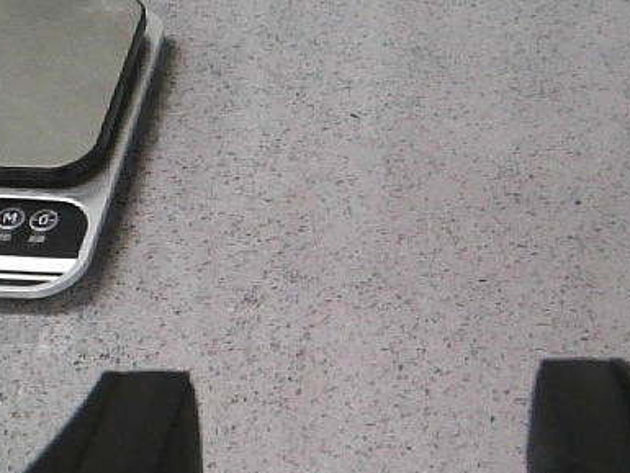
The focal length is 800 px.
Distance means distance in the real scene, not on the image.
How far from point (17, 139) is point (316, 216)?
141 mm

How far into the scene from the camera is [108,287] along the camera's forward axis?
0.360 metres

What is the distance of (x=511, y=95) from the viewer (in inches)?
17.77

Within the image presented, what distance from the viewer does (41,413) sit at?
320 millimetres

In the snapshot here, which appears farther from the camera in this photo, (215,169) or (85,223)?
(215,169)

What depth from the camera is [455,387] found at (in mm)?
327

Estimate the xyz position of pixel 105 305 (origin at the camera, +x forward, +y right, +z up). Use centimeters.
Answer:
(35.4, -9.0, -2.9)

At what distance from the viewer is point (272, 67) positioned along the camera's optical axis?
46.7 cm

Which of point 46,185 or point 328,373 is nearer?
point 328,373

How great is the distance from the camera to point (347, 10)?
508 millimetres

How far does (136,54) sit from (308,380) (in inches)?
7.83

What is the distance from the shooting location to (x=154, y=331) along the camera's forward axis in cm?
34.5

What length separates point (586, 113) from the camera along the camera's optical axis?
0.441 metres

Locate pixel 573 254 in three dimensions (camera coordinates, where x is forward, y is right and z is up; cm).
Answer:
(37.4, 12.1, -0.8)

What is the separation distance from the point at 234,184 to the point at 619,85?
0.231 m

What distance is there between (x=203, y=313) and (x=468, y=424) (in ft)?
0.395

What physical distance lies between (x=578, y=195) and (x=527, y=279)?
0.210 ft

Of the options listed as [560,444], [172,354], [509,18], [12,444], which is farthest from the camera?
[509,18]

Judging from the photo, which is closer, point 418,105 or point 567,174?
point 567,174

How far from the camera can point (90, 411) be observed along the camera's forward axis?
0.099 meters

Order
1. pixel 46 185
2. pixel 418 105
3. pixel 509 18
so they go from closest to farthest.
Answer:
pixel 46 185, pixel 418 105, pixel 509 18

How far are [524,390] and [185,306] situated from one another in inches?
5.77

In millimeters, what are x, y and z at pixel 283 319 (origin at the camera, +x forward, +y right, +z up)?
(349, -13, -36)
